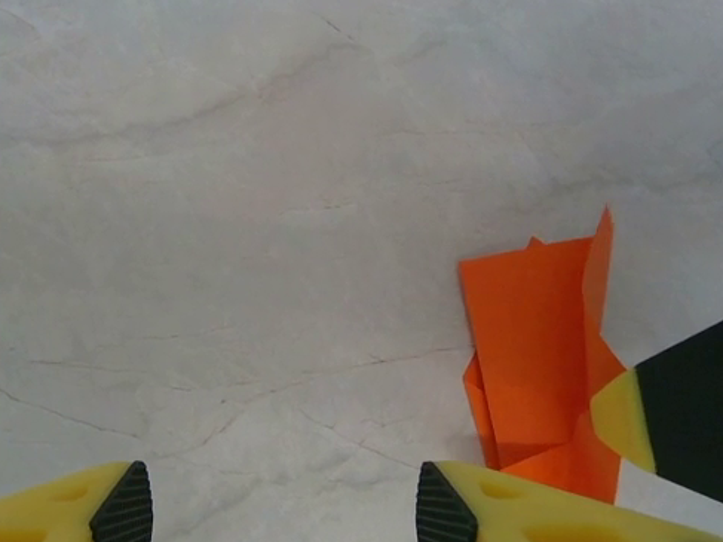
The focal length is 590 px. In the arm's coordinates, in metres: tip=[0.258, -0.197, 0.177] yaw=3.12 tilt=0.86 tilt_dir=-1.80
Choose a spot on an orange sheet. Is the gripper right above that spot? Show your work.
Orange sheet: at (535, 299)
Where the gripper would land: (189, 498)
Offset right in the picture ~ 0.172 m
Offset up in the picture ~ 0.095 m
Picture right, in the arm's axes = (cos(yaw), sin(yaw)) = (cos(3.12), sin(3.12)) = (-1.000, 0.022)
Picture up, in the arm's axes = (-sin(yaw), cos(yaw)) = (-0.022, -1.000)
Move = offset right * picture right + offset up * picture up = 0.172 * (-1.000, 0.022) + 0.095 * (-0.022, -1.000) = (-0.174, -0.091) m
Target = tip + move = (0.258, -0.197) + (-0.174, -0.091) = (0.084, -0.288) m
Length of the move = sqrt((-0.174)**2 + (-0.091)**2) = 0.196 m
Lined up (within 0.02 m)? 0.196 >= 0.02, so no
